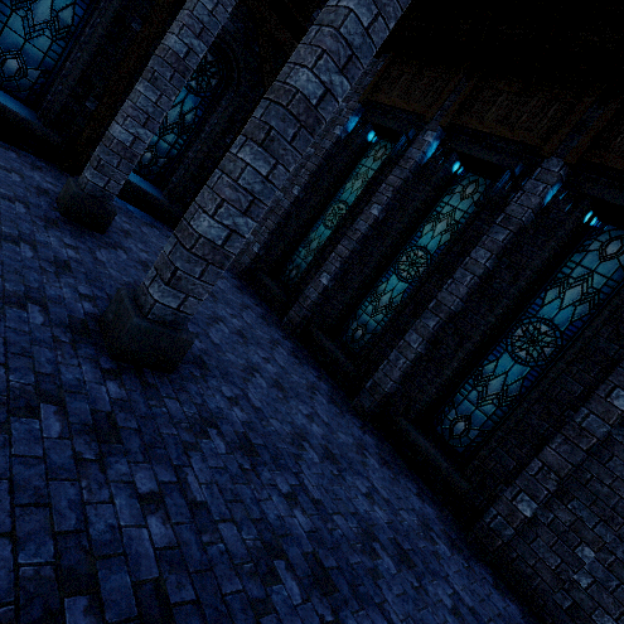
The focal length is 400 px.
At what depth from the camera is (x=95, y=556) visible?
231cm

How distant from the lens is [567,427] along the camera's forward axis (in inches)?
213

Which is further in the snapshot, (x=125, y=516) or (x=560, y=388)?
(x=560, y=388)

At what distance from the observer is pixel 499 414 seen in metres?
6.51

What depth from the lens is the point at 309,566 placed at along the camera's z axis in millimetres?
3273

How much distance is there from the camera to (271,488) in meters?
3.90

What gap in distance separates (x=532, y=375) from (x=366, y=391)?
2.94 m

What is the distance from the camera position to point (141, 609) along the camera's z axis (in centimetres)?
220

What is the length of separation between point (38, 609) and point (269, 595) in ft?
4.70

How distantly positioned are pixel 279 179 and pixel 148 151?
27.2 feet

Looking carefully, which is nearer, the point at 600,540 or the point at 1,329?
the point at 1,329

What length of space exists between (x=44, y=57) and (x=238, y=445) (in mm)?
9612

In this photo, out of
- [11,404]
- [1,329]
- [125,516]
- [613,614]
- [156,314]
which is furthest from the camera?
[613,614]

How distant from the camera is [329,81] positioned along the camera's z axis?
392 centimetres

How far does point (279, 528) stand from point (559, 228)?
21.2 ft

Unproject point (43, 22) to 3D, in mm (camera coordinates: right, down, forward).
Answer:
(-5427, -5870, 8805)

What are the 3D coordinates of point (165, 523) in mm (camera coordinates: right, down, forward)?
(-1006, 1475, 2796)

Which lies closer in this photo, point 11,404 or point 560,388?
point 11,404

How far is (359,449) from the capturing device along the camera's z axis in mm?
6205

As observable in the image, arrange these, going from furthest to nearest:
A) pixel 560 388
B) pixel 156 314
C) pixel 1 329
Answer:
pixel 560 388, pixel 156 314, pixel 1 329

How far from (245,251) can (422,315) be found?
637 cm

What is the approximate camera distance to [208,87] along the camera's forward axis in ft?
35.8

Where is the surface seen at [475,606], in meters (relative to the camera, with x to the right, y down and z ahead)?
(1.85, 3.32, 4.29)
